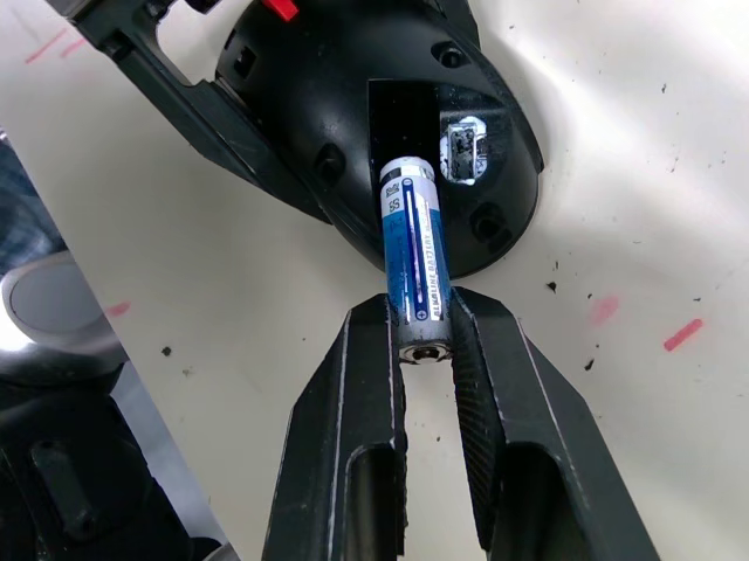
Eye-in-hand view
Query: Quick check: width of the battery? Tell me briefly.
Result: Looks like 1.3 cm.
